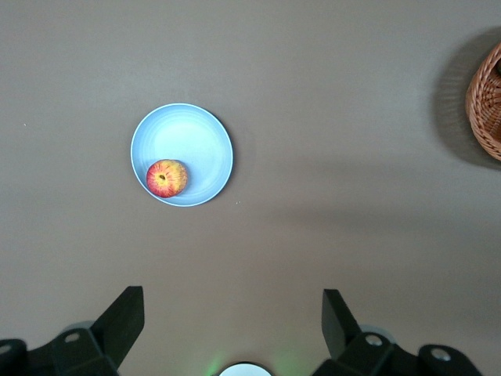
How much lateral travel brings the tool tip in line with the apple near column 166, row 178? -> Left: 0.150 m
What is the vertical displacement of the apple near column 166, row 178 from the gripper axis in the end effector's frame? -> Up: 0.050 m
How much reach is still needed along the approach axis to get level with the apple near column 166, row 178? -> 0.401 m
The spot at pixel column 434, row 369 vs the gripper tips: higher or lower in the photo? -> Lower
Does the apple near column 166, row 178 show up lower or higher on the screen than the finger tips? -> Higher
